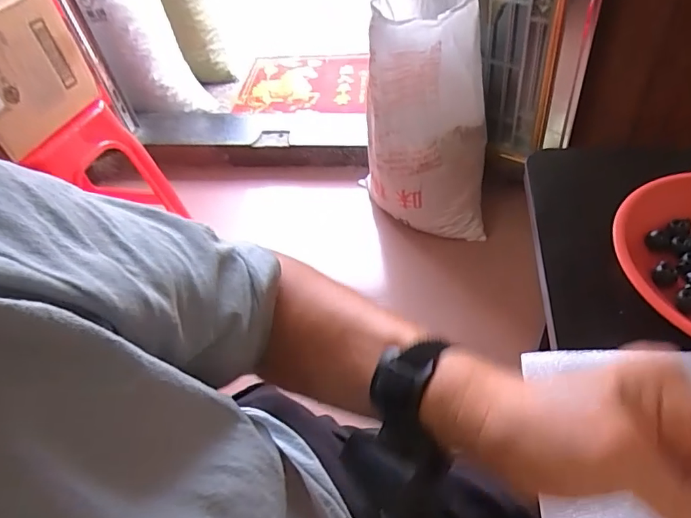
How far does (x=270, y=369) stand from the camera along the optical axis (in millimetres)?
370

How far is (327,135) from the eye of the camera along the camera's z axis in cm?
179.3

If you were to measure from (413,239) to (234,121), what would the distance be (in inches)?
33.72

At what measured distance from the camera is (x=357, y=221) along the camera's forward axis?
1810 mm

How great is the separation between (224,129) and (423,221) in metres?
0.849

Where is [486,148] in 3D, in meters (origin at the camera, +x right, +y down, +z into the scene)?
(0.431, -0.329, 1.427)

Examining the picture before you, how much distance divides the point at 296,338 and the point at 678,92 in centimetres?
167.8

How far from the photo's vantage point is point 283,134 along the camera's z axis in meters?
1.828

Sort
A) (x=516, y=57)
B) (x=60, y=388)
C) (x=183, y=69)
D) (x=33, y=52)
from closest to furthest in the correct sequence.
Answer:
(x=60, y=388) → (x=33, y=52) → (x=516, y=57) → (x=183, y=69)

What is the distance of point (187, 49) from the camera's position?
2.182 meters

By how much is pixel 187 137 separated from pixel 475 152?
1.043 m

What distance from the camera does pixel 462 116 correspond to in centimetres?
127.0

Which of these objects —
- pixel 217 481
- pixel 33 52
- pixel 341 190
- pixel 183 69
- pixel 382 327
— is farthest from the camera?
pixel 183 69

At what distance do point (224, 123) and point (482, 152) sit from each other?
983 mm

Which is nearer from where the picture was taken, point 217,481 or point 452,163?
point 217,481

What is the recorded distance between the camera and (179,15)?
2.091m

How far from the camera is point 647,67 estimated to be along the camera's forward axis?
148.3 cm

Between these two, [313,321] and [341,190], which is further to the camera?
[341,190]

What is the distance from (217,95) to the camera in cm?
221.1

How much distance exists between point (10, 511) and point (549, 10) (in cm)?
128.7

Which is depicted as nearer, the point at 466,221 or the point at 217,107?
the point at 466,221

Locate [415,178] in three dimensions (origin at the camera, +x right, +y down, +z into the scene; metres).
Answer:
(0.197, -0.216, 1.312)

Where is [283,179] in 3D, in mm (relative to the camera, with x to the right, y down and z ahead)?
(-206, -287, 1857)
